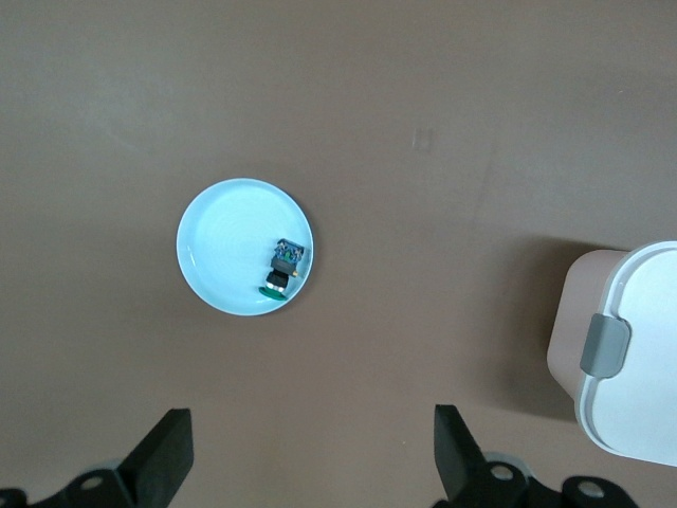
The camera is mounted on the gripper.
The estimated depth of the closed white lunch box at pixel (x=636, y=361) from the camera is 41.9 cm.
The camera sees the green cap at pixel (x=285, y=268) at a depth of 53.8 cm.
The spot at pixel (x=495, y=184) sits 54.5 cm from the camera.
